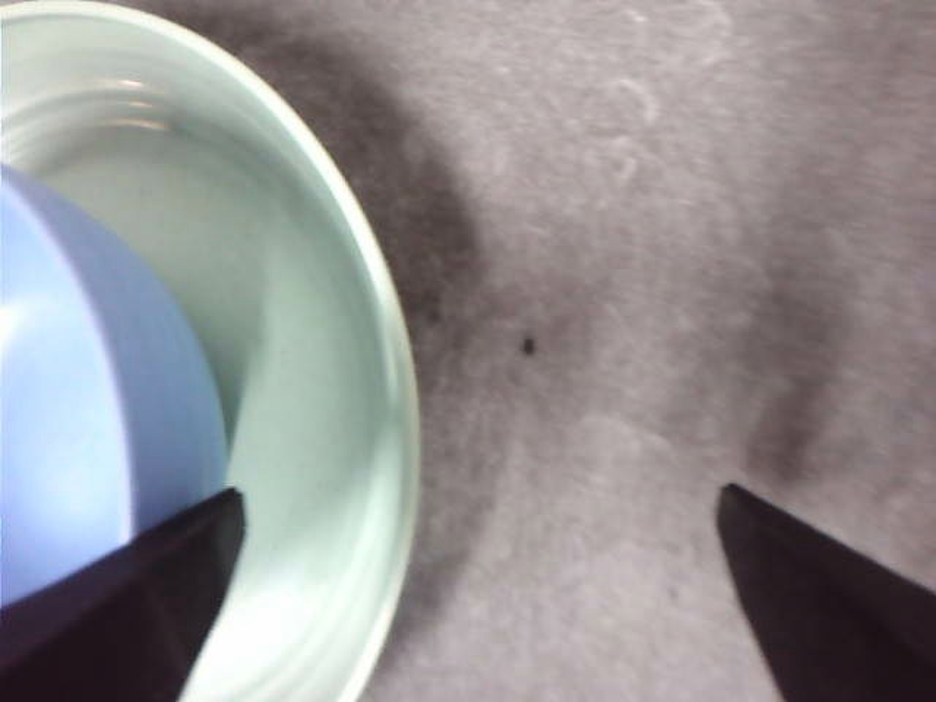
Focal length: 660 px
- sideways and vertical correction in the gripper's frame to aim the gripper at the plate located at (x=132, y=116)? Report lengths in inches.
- Move 3.7 inches to the left and 2.6 inches up.
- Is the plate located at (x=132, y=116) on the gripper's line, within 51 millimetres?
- No.
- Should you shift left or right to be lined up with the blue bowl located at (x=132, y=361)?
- Left.
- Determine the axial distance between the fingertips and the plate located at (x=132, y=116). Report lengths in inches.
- Close to 3.3 inches.
